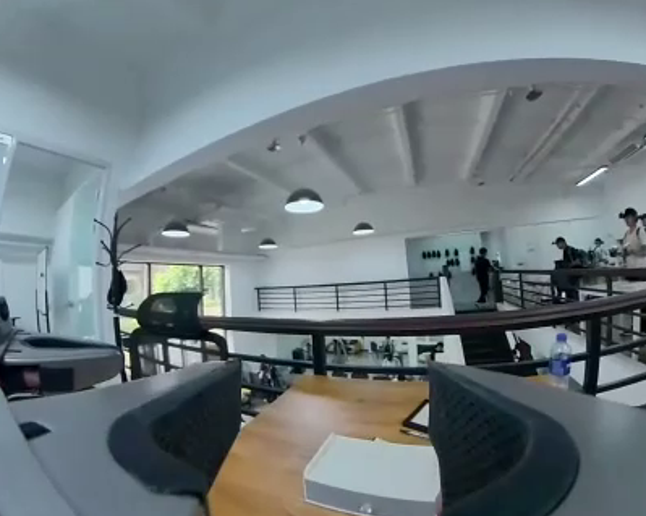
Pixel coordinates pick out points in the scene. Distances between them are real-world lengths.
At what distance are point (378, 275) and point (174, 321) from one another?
611.7cm

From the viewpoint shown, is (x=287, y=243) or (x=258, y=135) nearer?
(x=258, y=135)

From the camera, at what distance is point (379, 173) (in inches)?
220.18

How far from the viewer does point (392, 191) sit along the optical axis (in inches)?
248.57

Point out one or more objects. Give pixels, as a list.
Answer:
- drawer (344,499)

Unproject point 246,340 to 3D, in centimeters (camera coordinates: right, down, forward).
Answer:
(-213.0, 231.7, 654.5)

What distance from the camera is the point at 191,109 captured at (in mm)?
1692

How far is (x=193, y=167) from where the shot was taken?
1.788m

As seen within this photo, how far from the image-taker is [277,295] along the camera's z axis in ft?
25.387

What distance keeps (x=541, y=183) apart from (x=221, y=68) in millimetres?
7364

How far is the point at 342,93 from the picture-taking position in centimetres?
113.7

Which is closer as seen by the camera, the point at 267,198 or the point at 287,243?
the point at 267,198

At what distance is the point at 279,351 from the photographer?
258.56 inches

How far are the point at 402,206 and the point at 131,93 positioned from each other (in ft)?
19.906

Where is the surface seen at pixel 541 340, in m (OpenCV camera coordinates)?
(3.497, 1.378, 3.021)

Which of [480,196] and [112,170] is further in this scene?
[480,196]

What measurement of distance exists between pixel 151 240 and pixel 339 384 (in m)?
5.734

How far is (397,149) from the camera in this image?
4.574 metres
